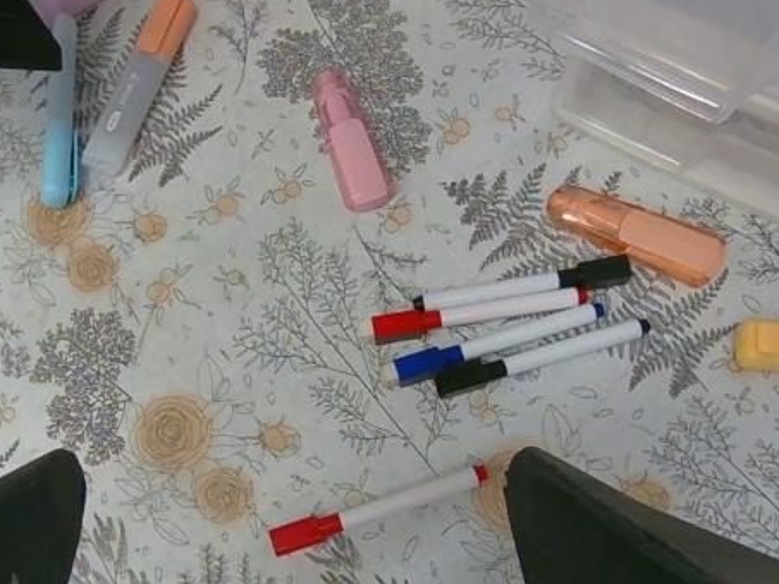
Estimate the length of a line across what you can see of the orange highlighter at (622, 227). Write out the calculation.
Actual size ≈ 8.7 cm
Opposite edges: (549, 198), (723, 267)
Apparent size = √((723 − 549)² + (267 − 198)²) = 187 px
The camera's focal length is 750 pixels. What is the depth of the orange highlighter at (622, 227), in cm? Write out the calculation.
Distance from the camera = focal length × actual size ÷ apparent size = 750 × 8.7 ÷ 187 = 34.9 cm
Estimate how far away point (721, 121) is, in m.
0.307
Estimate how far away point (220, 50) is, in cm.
43.5
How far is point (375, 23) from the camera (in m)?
0.425
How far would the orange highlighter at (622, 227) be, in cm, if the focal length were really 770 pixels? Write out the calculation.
Distance from the camera = focal length × actual size ÷ apparent size = 770 × 8.7 ÷ 187 = 35.8 cm
